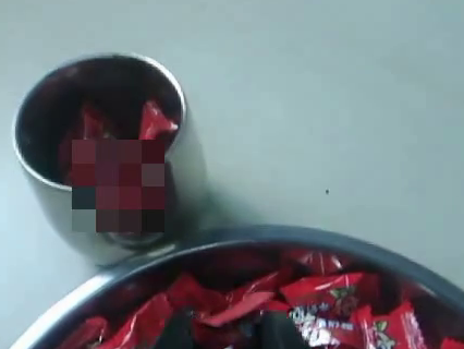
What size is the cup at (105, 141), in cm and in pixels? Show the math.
Physical size ~ 8.3 cm
Edges: (77, 60), (144, 250)
Size in pixels = sqrt((144 - 77)**2 + (250 - 60)**2) = 201 px
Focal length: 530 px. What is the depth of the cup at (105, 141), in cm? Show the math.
Distance from the camera = focal length * physical size / size in pixels = 530 * 8.3 / 201 = 21.9 cm
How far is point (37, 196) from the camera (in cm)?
20.9
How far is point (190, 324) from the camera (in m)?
0.108
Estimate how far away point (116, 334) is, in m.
0.208
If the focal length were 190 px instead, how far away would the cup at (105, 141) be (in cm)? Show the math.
Distance from the camera = focal length * physical size / size in pixels = 190 * 8.3 / 201 = 7.8 cm
